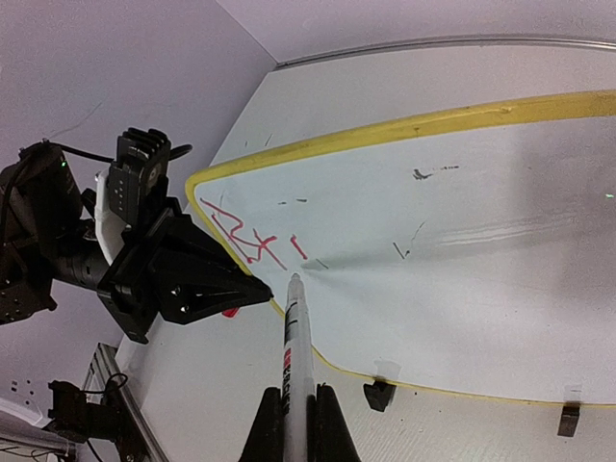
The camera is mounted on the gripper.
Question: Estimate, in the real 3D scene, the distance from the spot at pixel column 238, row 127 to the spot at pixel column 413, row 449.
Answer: approximately 62.5 centimetres

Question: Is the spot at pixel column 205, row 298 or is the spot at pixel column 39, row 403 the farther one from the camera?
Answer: the spot at pixel column 39, row 403

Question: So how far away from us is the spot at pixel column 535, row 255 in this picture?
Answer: approximately 9.5 centimetres

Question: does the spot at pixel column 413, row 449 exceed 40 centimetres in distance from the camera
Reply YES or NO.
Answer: NO

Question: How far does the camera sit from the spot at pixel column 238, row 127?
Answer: approximately 65.5 centimetres

